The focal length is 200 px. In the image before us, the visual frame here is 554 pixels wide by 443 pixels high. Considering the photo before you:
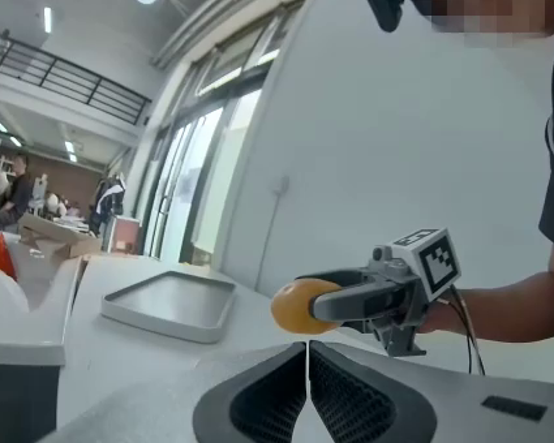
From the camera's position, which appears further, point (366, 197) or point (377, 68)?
point (377, 68)

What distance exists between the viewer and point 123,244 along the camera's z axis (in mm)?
2692

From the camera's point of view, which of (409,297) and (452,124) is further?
(452,124)

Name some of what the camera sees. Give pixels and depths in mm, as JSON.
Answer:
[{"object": "round golden-brown bun", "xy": [297, 306], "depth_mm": 186}, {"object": "grey metal tray", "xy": [168, 302], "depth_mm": 442}]

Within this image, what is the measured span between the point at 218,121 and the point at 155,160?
2.026 meters

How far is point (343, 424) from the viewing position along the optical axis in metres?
0.059

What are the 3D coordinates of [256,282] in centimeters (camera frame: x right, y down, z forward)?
(-10.5, 29.4, 92.8)

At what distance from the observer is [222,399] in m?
0.050

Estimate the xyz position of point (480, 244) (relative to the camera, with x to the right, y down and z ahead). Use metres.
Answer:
(0.615, 0.052, 0.416)

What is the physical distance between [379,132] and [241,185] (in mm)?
772

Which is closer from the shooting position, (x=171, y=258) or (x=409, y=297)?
(x=409, y=297)

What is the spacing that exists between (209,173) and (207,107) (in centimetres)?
118.9

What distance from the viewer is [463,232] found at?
1.502 ft

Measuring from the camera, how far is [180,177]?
245.1 centimetres

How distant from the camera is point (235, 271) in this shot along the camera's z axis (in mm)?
1031

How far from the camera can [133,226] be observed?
282.0cm

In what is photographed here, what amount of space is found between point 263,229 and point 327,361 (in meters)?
0.902

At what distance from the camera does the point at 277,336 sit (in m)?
0.414
